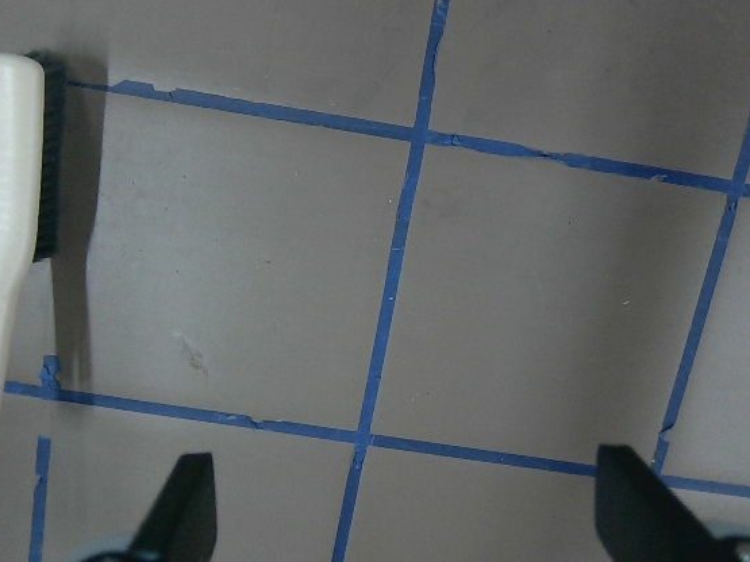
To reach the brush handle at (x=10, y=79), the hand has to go left.
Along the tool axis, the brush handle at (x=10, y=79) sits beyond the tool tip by 24.5 cm.
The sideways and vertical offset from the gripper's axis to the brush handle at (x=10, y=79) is 22.7 cm left and 13.0 cm up.
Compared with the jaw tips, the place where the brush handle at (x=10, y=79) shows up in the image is higher.
